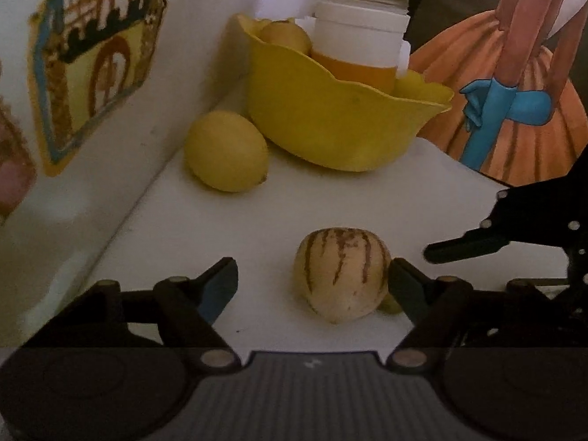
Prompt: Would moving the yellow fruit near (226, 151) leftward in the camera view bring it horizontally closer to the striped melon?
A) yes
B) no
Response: B)

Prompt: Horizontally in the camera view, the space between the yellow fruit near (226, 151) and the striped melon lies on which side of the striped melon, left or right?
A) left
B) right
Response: A)

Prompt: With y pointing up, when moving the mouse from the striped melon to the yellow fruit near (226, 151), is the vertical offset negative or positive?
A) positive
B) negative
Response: A)

